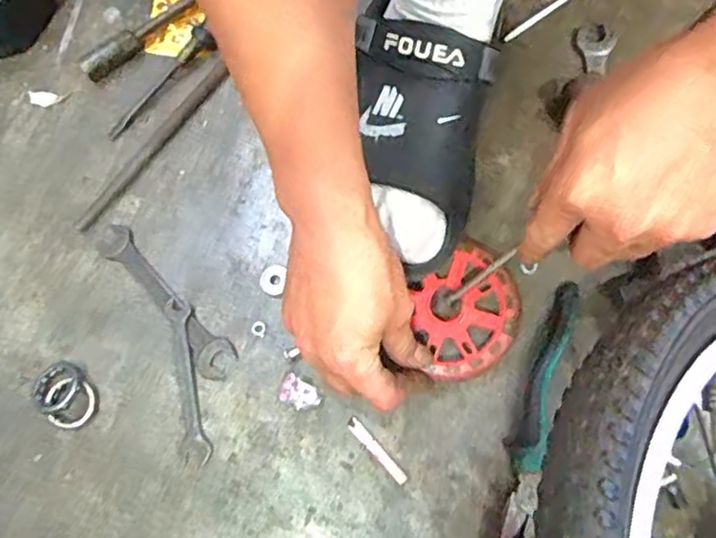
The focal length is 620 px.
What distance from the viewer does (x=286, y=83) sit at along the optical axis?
292mm

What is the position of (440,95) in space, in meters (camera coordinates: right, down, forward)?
(0.054, -0.113, 0.404)

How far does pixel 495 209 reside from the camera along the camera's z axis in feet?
1.569

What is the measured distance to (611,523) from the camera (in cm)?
26.0

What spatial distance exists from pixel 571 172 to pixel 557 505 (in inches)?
6.21

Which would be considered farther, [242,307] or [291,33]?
[242,307]

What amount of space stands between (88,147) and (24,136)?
0.183 feet

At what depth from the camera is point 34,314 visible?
0.467m

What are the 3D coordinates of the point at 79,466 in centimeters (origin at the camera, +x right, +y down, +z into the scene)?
(-19.8, 14.0, 44.2)

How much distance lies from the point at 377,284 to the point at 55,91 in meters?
0.341

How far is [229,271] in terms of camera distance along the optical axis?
47.7 cm

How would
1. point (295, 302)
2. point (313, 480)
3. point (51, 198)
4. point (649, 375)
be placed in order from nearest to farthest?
point (649, 375), point (295, 302), point (313, 480), point (51, 198)

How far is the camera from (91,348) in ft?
1.516

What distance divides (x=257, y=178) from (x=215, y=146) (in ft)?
0.145

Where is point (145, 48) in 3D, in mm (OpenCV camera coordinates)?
(-175, -182, 512)

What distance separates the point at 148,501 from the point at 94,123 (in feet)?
0.975

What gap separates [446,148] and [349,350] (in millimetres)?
151

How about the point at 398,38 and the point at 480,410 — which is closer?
the point at 398,38

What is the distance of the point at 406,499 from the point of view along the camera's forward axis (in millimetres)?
435

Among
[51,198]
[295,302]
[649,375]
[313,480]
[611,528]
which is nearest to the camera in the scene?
[611,528]

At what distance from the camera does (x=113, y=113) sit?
1.658ft

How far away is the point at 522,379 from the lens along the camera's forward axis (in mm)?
449

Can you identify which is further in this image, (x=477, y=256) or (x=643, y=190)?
(x=477, y=256)
